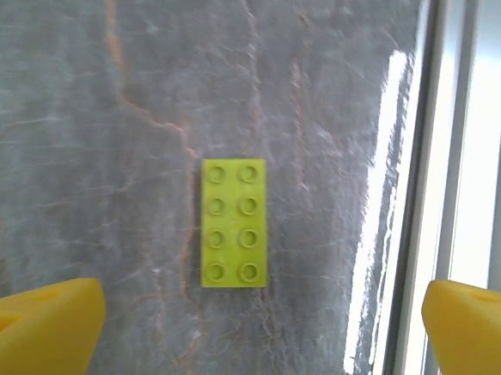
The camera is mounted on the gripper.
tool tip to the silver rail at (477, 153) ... 6.1 inches.
